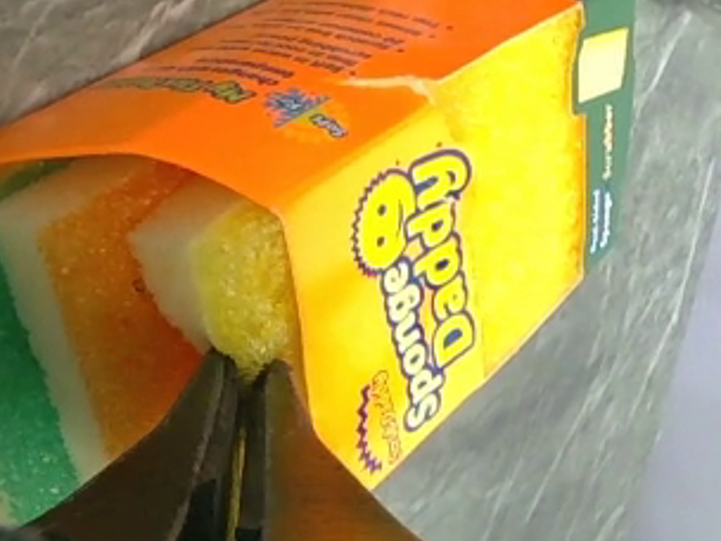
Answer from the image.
[request] how far away is pixel (679, 418) from the camera in this shot
[reply] 63.2cm.
[request] What's the distance to pixel (247, 13) from the camera position?
[reply] 19.8cm.
[request] What's the z-distance of pixel (451, 302) from the camera?
[reply] 17.3cm.
[request] How far is pixel (112, 53) from me, looking through this camera?
[reply] 17.9cm.
[request] Distance between pixel (451, 302) and pixel (247, 13) please
[reply] 7.8cm.
